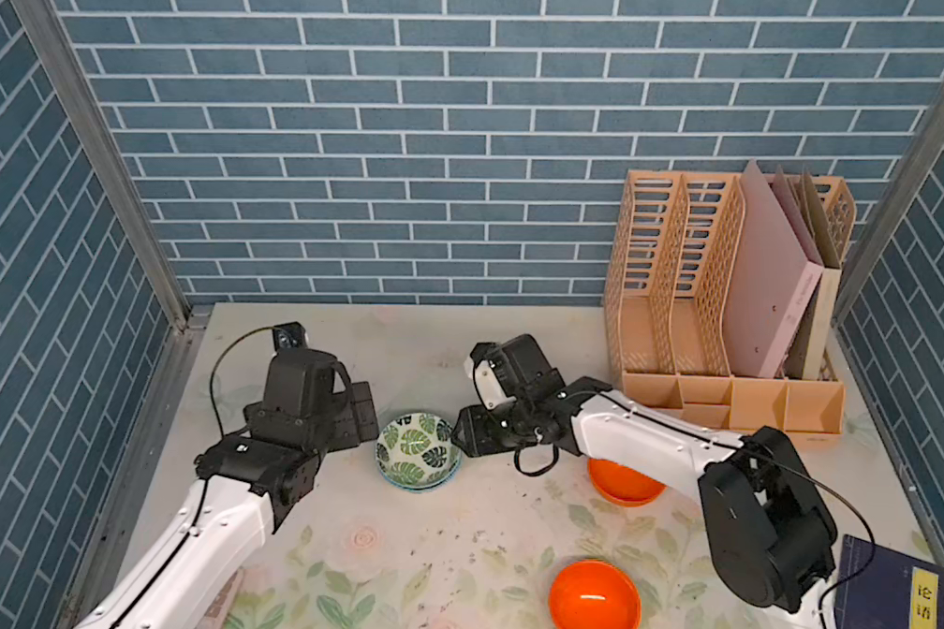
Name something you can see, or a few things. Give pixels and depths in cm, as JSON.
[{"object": "peach desk file organizer", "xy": [840, 204], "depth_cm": 104.5}, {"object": "pink folder", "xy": [776, 280], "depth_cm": 90.9}, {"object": "brown folder", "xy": [808, 358], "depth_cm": 99.1}, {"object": "dark blue notebook", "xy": [901, 610], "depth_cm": 89.2}]
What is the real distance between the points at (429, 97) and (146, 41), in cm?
37.4
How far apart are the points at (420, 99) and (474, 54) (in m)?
0.099
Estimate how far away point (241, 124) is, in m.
0.995
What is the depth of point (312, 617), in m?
0.887
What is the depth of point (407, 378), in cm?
113.6
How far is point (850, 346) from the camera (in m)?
1.249
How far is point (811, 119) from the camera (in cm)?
99.5
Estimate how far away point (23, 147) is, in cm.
85.4
